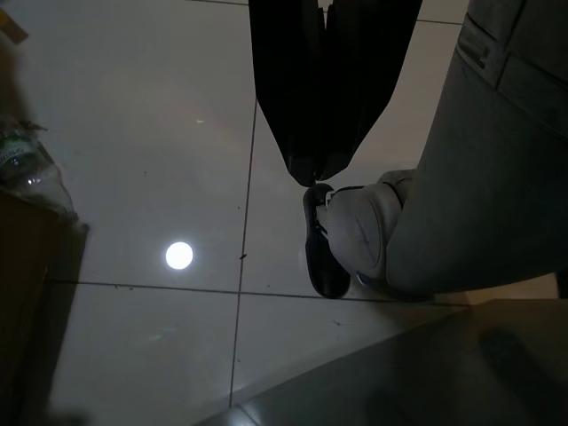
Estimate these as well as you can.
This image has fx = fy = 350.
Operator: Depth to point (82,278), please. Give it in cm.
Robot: Roughly 54.9 centimetres.
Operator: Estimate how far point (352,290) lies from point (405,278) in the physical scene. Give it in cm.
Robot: Roughly 38.5 centimetres.
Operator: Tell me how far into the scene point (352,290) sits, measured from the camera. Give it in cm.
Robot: Roughly 58.7 centimetres.
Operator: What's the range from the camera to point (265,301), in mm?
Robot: Roughly 570 millimetres.
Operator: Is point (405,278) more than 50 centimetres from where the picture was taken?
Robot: No.
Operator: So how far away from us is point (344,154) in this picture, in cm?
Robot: Roughly 10.6 centimetres.
